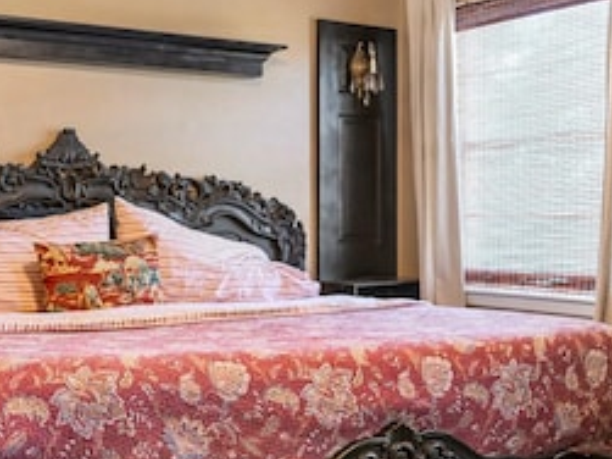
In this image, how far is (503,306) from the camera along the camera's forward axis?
15.7 ft

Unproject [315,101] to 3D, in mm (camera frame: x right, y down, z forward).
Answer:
(52, -631, 5069)

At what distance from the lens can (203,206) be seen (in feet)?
15.2

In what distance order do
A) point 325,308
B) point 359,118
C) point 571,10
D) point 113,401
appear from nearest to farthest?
point 113,401 < point 325,308 < point 571,10 < point 359,118

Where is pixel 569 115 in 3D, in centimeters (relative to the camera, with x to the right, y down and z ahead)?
(115, -49, 442)

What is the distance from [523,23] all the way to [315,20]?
1035 millimetres

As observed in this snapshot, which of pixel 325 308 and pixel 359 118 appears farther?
pixel 359 118

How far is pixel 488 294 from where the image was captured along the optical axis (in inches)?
191

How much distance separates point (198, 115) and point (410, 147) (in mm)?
1191

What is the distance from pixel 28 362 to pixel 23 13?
2.48 metres

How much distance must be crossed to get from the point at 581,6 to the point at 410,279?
1.63 meters

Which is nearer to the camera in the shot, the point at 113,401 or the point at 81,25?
the point at 113,401

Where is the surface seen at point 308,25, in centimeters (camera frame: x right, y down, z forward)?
(2, -100, 507)

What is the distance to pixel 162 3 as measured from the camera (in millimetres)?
4641

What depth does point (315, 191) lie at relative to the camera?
506 cm

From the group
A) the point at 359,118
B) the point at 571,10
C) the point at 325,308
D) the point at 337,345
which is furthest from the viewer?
the point at 359,118

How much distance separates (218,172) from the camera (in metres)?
4.77

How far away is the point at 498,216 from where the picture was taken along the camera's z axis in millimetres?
4811

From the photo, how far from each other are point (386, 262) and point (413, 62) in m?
1.03

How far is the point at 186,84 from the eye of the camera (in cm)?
468

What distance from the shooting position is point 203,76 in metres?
4.74

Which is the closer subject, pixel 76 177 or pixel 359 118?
pixel 76 177

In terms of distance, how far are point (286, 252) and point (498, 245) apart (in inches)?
39.4
